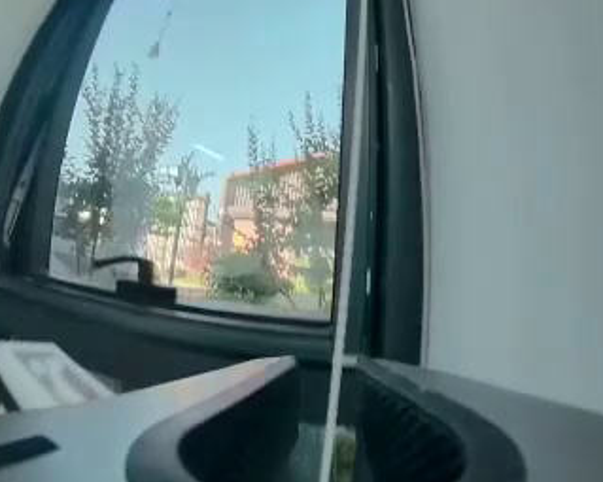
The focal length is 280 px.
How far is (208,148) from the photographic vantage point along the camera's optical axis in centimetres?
45.0

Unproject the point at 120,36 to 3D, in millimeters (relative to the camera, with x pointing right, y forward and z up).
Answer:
(-438, 525, 470)

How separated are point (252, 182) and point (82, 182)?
14.93 inches

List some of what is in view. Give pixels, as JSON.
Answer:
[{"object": "chain", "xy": [356, 121]}, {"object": "window pane", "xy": [214, 140]}]

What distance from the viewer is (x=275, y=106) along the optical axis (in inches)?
16.99

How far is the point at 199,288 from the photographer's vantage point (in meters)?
0.43

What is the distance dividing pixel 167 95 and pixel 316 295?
449mm

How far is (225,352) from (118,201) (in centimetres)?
36.3

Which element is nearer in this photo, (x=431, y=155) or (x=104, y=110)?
(x=431, y=155)

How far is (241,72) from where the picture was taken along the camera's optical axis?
449 mm

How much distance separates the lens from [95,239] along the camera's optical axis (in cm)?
48.3

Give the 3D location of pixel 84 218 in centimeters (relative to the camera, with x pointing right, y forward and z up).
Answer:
(-42.7, 49.4, 3.9)

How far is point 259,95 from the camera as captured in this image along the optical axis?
0.44 m

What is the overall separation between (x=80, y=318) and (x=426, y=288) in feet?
1.42

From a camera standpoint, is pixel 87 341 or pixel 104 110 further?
pixel 104 110

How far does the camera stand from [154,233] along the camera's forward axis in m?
0.46

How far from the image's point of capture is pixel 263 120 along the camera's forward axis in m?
0.43

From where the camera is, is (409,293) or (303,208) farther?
(303,208)
